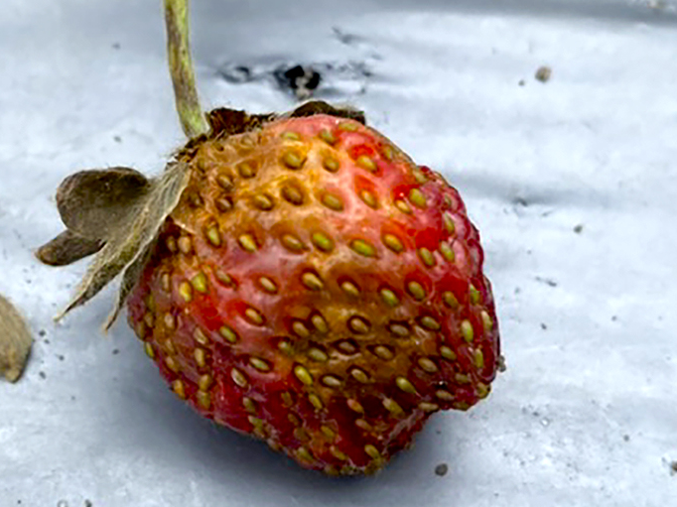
> Determine whether the red strawberry at [319, 292] is narrower than 1 centimeter. True or false?
false
